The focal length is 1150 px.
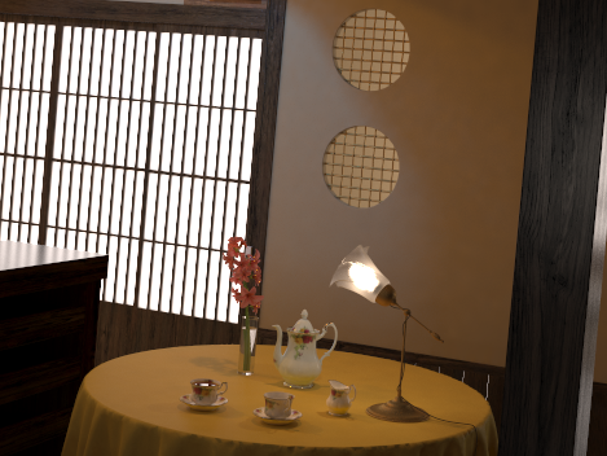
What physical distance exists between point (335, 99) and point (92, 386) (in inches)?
103

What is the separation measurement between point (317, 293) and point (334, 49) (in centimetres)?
126

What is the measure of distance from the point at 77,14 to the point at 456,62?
223 centimetres

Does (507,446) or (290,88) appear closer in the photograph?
(507,446)

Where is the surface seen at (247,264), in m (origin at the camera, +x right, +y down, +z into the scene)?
(-0.19, 0.12, 3.94)

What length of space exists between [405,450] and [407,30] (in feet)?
9.60

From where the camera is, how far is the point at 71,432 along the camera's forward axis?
3645 millimetres

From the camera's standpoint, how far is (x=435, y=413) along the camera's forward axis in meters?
3.60

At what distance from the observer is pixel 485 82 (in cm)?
553

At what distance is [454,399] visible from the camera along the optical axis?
3.80 m

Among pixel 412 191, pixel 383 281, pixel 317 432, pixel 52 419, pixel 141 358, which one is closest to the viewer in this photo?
pixel 317 432

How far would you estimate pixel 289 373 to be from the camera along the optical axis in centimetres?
378

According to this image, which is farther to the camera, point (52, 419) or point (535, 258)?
point (52, 419)

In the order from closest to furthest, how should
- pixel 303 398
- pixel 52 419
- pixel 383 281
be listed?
pixel 303 398 → pixel 52 419 → pixel 383 281

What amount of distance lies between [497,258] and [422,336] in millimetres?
555

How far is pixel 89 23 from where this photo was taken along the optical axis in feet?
21.3

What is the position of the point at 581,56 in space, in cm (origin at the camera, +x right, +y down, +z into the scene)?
(38, -23, 151)

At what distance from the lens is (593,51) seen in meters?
1.51

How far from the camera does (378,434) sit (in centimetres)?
333

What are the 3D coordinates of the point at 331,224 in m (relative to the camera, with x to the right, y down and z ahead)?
(0.15, -0.02, 5.91)

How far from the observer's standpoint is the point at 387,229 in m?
5.79

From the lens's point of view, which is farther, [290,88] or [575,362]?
[290,88]

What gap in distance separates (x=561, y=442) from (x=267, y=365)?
2587mm
